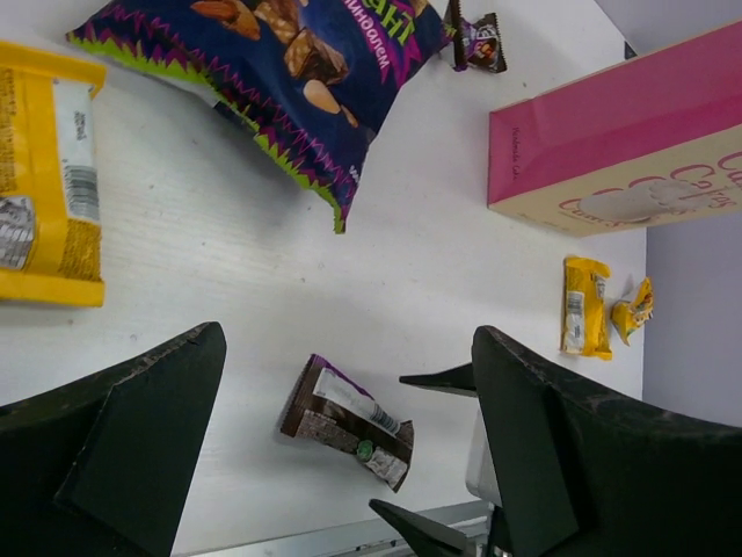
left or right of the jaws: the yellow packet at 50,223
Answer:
left
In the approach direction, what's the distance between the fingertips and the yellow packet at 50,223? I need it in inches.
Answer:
roughly 3 inches
